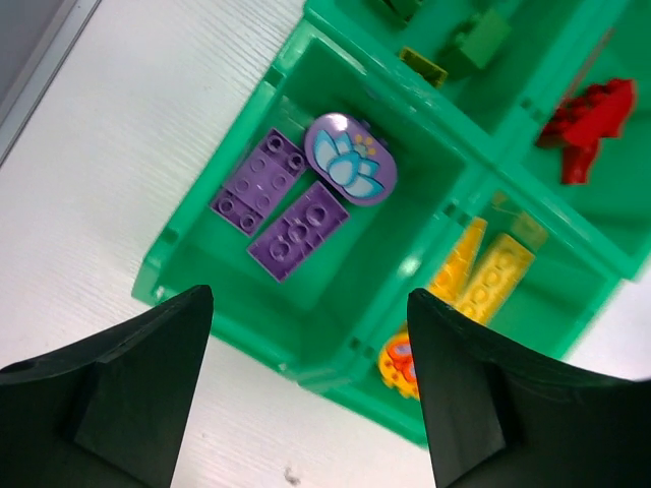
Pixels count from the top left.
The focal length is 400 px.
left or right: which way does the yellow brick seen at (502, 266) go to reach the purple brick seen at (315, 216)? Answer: Left.
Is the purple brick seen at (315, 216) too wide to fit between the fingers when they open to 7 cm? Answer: No.
